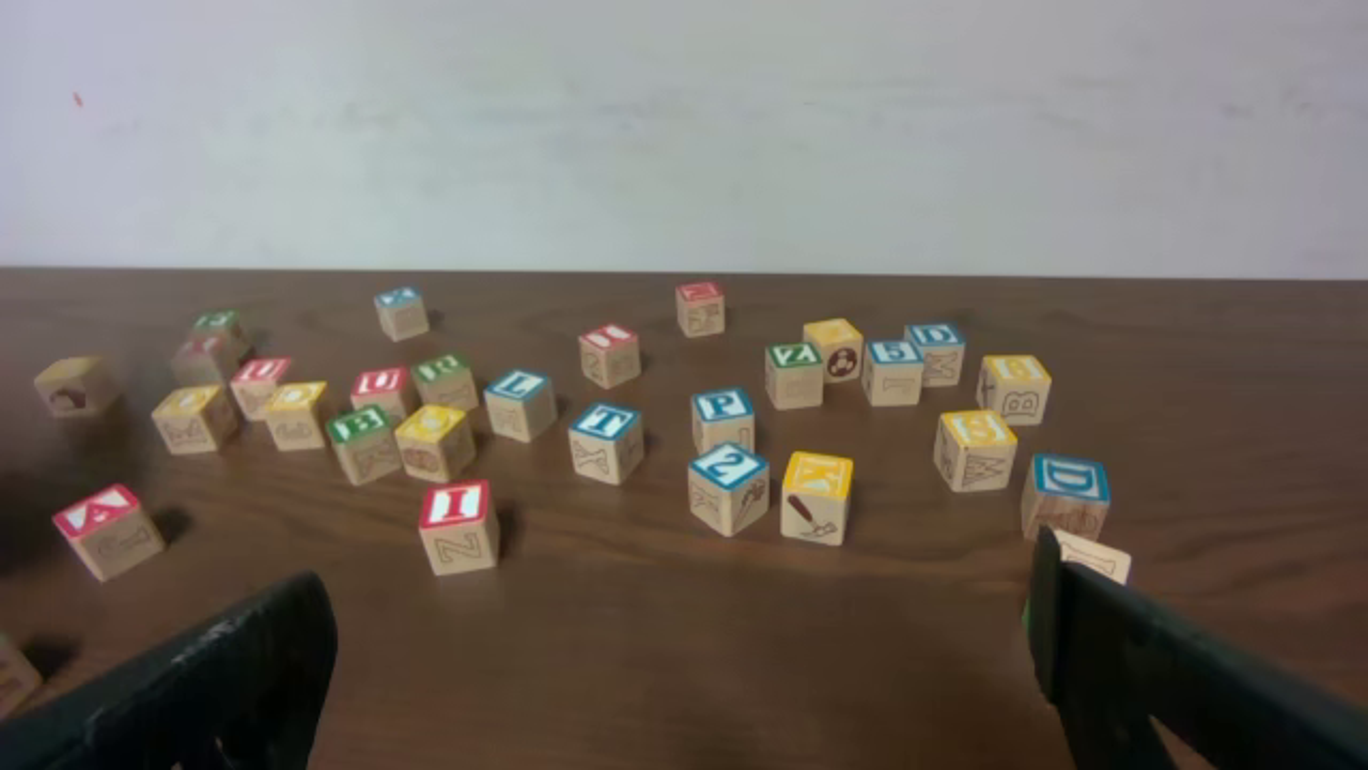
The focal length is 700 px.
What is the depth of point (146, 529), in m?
0.344
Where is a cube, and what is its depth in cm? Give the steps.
Pixel: (458, 525)
Edges: (451, 486), (466, 569)
Size in the image = √((466 - 451)² + (569 - 486)²) = 84 px
True size ≈ 3.9 cm
Distance = focal length · true size / size in the image = 700 · 3.9 / 84 = 32.5 cm
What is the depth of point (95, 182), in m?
0.682
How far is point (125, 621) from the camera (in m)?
0.317
